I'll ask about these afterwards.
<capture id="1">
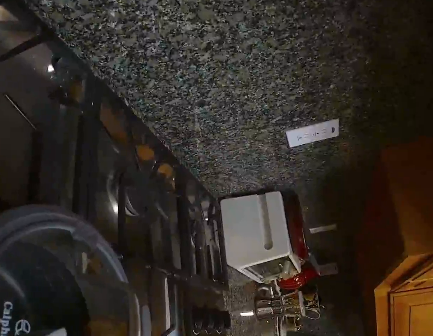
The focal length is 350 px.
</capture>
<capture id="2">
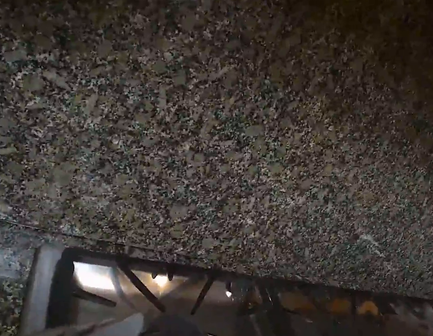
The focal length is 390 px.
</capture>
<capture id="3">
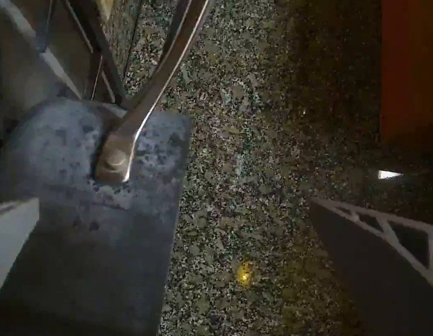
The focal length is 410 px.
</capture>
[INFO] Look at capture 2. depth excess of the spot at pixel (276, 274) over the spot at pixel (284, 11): 23 cm
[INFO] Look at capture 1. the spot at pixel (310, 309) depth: 185 cm
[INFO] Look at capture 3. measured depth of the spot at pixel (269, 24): 72 cm
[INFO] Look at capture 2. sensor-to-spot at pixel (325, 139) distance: 60 cm
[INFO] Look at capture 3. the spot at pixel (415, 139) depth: 65 cm
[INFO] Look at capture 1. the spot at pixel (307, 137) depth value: 82 cm
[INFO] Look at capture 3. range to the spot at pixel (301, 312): 67 cm
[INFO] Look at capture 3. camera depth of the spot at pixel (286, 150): 69 cm
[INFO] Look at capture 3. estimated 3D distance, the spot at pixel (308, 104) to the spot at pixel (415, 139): 18 cm
